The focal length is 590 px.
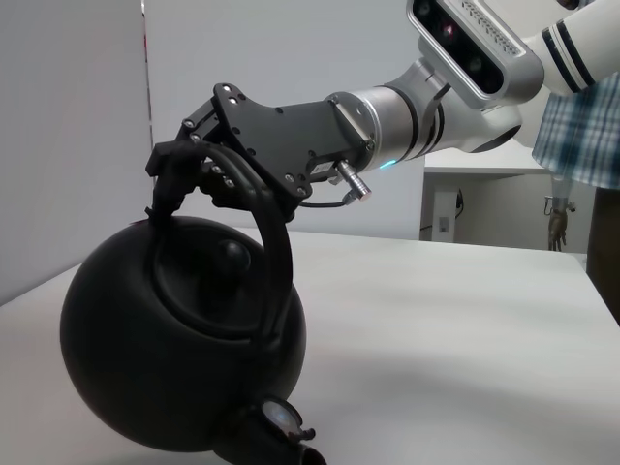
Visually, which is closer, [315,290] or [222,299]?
[222,299]

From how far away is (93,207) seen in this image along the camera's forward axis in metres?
0.74

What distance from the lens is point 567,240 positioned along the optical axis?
8.464 feet

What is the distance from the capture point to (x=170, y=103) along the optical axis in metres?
0.85

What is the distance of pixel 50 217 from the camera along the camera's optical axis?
66.6cm

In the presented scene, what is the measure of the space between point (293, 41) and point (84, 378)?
1.991 feet

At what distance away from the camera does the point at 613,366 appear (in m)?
0.49

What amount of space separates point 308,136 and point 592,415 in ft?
0.95

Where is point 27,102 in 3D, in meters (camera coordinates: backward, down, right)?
(-0.616, -0.138, -0.285)

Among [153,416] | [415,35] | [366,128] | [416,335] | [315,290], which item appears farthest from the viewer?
[415,35]

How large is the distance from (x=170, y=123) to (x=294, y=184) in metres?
0.61

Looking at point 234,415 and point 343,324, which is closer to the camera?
point 234,415

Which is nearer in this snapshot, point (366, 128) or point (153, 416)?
point (153, 416)

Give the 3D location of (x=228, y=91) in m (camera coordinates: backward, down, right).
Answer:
(-0.300, -0.073, -0.038)

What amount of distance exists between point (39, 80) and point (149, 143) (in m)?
0.24

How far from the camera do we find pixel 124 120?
789 mm

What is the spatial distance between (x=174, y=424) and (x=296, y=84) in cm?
60.8

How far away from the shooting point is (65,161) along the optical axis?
681 mm

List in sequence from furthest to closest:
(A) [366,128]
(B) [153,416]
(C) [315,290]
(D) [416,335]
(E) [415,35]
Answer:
(E) [415,35] → (C) [315,290] → (D) [416,335] → (A) [366,128] → (B) [153,416]

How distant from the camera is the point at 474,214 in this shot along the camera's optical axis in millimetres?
2547

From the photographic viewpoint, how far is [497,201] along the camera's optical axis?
2.51 metres

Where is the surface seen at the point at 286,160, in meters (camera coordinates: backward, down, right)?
(-0.296, -0.038, -0.009)

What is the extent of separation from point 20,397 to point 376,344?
0.29 m
